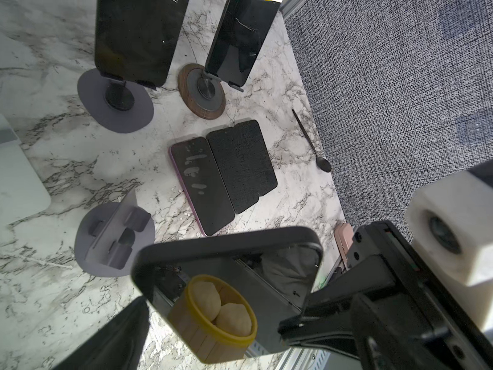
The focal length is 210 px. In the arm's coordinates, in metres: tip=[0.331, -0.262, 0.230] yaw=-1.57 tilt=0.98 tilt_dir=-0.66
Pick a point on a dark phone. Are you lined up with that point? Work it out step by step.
Dark phone: pixel (138, 27)
Where the gripper would land if lowered vertically: (123, 271)
Offset right in the picture ≈ -0.041 m (as if seen from straight overhead; perspective puts the point's pixel right of the landing spot)
Offset up in the picture ≈ 0.218 m
Picture right, in the arm's axes = (cos(yaw), sin(yaw)) = (cos(-1.57), sin(-1.57)) = (0.001, -1.000)
Picture up, in the arm's axes = (-sin(yaw), cos(yaw)) = (1.000, 0.001)
Move = offset right * picture right + offset up * picture up = -0.041 * (0.001, -1.000) + 0.218 * (1.000, 0.001) = (0.218, 0.041) m
Goal = tip + move = (0.331, -0.262) + (0.218, 0.041) = (0.549, -0.221) m
Distance to move = sqrt(0.218^2 + 0.041^2) = 0.222 m
Lined up (within 0.02 m)? 0.222 >= 0.02, so no
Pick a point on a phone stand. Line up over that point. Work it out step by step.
Phone stand: pixel (117, 103)
Where the gripper would land if lowered vertically: (123, 271)
Offset right in the picture ≈ -0.034 m
Offset up in the picture ≈ 0.198 m
Picture right, in the arm's axes = (cos(yaw), sin(yaw)) = (cos(-1.57), sin(-1.57)) = (0.001, -1.000)
Picture up, in the arm's axes = (-sin(yaw), cos(yaw)) = (1.000, 0.001)
Move = offset right * picture right + offset up * picture up = -0.034 * (0.001, -1.000) + 0.198 * (1.000, 0.001) = (0.198, 0.034) m
Goal = tip + move = (0.331, -0.262) + (0.198, 0.034) = (0.529, -0.228) m
Distance to move = sqrt(0.198^2 + 0.034^2) = 0.201 m
Lined up to begin with (within 0.02 m)? 0.201 >= 0.02, so no
